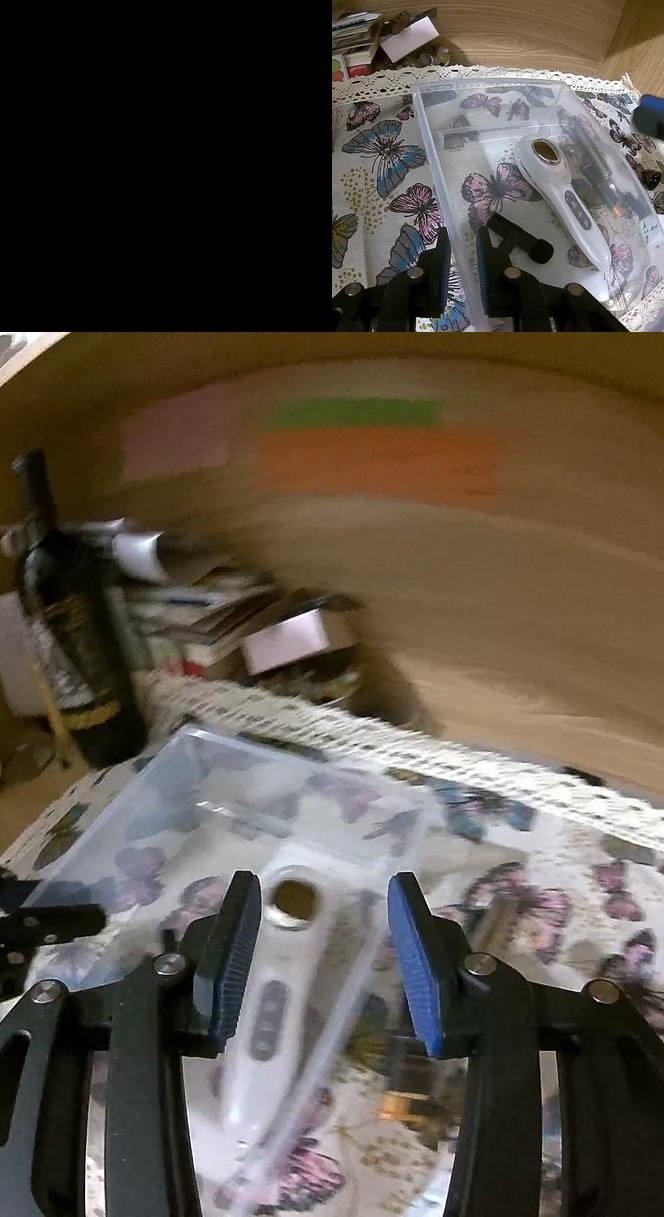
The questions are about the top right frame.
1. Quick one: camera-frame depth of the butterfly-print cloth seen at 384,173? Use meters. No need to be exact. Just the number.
0.18
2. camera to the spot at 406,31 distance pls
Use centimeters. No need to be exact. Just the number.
20
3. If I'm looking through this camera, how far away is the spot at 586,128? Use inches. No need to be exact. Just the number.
8
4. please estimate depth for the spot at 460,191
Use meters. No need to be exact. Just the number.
0.19
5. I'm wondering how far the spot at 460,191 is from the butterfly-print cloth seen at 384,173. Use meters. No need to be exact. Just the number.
0.08
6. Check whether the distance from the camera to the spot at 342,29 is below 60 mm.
No.
